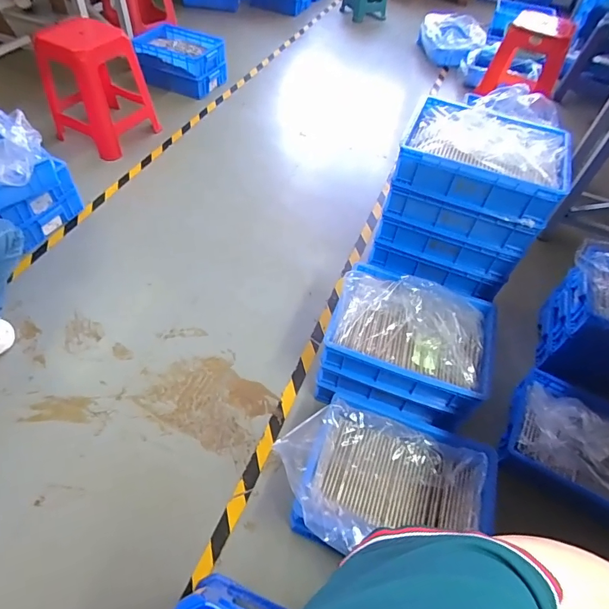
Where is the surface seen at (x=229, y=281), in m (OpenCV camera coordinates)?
(-0.276, -0.083, 1.553)

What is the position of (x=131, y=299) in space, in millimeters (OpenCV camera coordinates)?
(-600, -18, 1464)

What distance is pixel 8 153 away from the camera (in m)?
1.28

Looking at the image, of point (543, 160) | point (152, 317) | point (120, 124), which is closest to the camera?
point (543, 160)

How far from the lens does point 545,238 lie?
1.82 metres

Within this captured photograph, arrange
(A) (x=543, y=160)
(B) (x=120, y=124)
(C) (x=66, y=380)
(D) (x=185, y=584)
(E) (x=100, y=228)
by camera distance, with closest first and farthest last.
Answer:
(D) (x=185, y=584) → (A) (x=543, y=160) → (C) (x=66, y=380) → (E) (x=100, y=228) → (B) (x=120, y=124)

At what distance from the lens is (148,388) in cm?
125.4

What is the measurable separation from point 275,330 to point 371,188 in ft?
2.92

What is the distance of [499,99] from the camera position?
1.69 m

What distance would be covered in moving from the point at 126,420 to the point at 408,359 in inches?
31.23

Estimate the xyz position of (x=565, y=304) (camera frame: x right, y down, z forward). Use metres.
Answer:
(0.851, -0.001, 1.375)

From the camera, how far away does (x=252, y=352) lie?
135.5 cm

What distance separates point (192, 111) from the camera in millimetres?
2173

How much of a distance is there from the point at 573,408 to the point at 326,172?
4.686 ft

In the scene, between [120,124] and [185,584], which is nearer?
[185,584]

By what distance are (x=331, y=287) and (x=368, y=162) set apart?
847 millimetres

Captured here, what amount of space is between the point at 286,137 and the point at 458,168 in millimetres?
1294

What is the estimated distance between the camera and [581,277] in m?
1.32

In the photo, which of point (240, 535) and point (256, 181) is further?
point (256, 181)

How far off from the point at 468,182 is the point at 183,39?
1972 mm

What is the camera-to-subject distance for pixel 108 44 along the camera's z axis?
1619 millimetres

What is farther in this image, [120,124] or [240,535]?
[120,124]

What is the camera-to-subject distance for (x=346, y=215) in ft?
6.09
